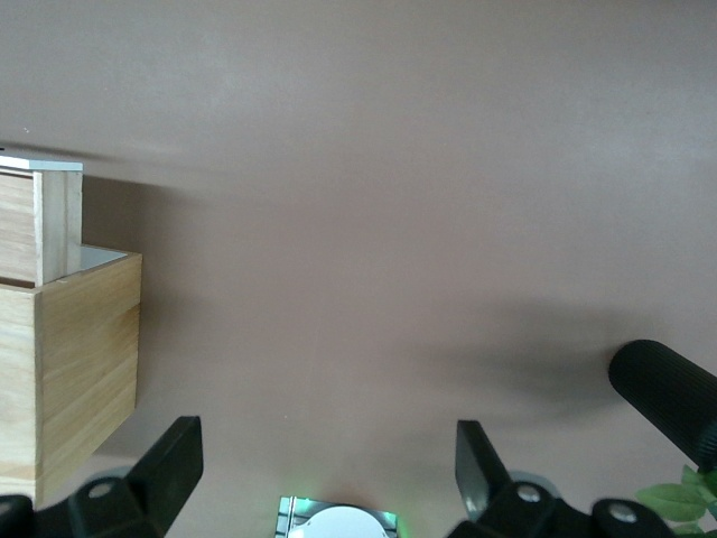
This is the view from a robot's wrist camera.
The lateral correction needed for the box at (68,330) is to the left.
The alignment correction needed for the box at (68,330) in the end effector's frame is 0.31 metres to the left and 0.04 metres down.
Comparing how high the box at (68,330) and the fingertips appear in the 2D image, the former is higher.
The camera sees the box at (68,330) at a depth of 0.48 metres.
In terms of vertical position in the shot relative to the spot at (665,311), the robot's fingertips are further down.
